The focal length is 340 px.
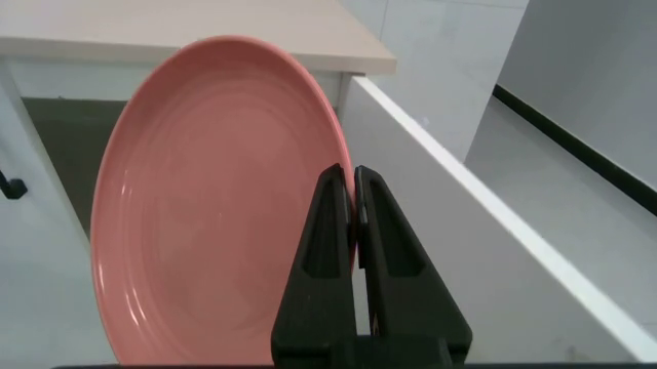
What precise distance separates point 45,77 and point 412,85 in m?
0.939

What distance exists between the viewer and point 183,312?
17.7 centimetres

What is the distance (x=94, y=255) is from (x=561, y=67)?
2171mm

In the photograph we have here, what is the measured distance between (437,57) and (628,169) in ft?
3.727

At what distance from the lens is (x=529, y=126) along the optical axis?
6.020 ft

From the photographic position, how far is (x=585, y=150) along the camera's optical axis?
1635 mm

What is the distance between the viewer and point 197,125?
171 millimetres

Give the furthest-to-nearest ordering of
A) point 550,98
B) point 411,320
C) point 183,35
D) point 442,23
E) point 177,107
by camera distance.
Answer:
1. point 550,98
2. point 442,23
3. point 183,35
4. point 177,107
5. point 411,320

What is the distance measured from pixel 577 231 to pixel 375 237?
61.03 inches

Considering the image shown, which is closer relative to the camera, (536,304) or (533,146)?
(536,304)

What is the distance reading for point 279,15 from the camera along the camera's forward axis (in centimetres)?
50.0

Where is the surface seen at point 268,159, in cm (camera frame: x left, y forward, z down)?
(2.6, 15.6, -1.2)

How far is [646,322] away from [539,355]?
1.268m

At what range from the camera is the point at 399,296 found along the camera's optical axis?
0.074 metres

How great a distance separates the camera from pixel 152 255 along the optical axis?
0.185m

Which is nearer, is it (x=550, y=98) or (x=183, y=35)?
(x=183, y=35)

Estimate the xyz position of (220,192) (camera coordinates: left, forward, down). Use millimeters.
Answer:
(53, 171, 3)

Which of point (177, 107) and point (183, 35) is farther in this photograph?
point (183, 35)

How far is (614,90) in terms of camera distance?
1.482 m

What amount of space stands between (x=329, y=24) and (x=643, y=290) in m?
1.366

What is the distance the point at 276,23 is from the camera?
1.514 feet

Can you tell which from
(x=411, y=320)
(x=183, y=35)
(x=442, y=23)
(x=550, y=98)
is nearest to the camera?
(x=411, y=320)

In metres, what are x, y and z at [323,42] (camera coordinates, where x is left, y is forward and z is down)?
(0.001, 0.400, -0.172)
